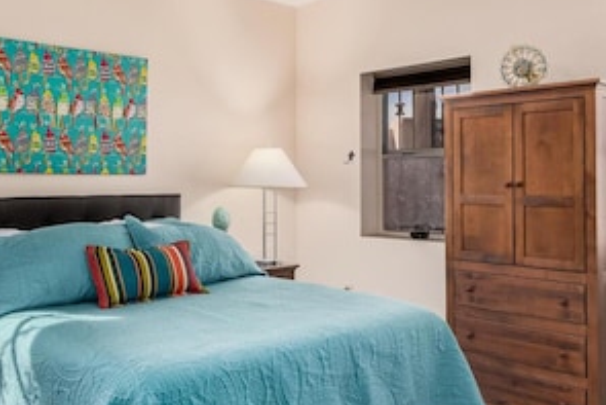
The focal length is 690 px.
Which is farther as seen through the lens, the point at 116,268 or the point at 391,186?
the point at 391,186

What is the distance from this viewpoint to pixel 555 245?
3.47 metres

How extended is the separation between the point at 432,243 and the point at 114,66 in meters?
2.34

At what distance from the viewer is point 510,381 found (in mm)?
3684

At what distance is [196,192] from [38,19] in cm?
152

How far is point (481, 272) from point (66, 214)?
2378mm

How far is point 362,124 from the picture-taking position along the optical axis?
4.96 meters

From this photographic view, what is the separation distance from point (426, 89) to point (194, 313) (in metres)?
2.54

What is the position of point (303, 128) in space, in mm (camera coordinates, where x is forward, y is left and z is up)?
(5400, 2, 585)

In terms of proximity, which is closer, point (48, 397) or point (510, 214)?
point (48, 397)

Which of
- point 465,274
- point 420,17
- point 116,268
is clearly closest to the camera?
point 116,268

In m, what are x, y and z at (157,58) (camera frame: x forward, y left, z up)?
(4.53, 0.97, 0.96)

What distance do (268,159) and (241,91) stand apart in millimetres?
644

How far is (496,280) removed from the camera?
12.2 feet

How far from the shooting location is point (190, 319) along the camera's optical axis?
281 cm

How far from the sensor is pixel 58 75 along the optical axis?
4032 millimetres

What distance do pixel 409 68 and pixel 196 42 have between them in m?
1.49

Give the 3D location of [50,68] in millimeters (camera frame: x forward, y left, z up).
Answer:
(3995, 1480, 785)

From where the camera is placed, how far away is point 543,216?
3.51 m

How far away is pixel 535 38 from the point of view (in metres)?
3.97

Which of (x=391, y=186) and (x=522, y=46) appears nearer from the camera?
(x=522, y=46)

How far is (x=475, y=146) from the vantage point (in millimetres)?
3799

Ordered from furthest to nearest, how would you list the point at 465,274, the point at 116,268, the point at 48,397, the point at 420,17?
the point at 420,17 > the point at 465,274 > the point at 116,268 > the point at 48,397
